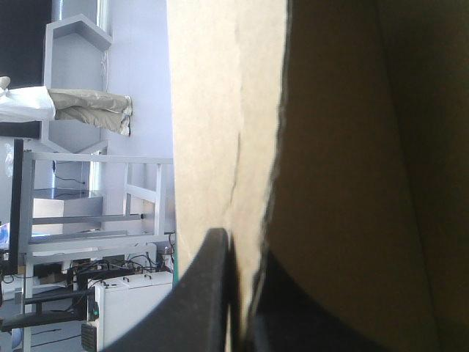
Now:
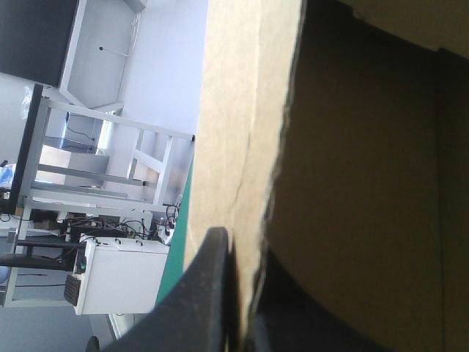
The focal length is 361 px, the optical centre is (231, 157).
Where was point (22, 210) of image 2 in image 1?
[24, 268]
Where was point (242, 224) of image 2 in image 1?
moved
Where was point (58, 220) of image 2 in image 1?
[63, 270]
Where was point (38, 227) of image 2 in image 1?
[44, 283]
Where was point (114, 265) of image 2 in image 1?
[127, 305]
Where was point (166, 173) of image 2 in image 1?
[162, 201]
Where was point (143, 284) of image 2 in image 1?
hidden
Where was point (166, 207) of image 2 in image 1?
[168, 236]
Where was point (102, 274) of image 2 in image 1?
[117, 316]
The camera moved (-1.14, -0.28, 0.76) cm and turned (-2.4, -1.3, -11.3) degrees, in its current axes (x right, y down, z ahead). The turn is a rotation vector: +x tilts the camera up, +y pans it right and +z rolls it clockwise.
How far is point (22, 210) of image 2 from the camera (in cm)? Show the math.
Same point in image 1: (24, 268)
Lens distortion: small
With the camera's turn undone = (24, 268) rotated by (2.4, 1.3, 11.3) degrees = (21, 210)
Shift in x = 21 - 22 = -1 px, too small to triangulate
Depth ≈ 209.4 cm
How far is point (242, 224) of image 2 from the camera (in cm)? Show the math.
Same point in image 1: it moved, so can't triangulate
Depth ≈ 9.4 cm
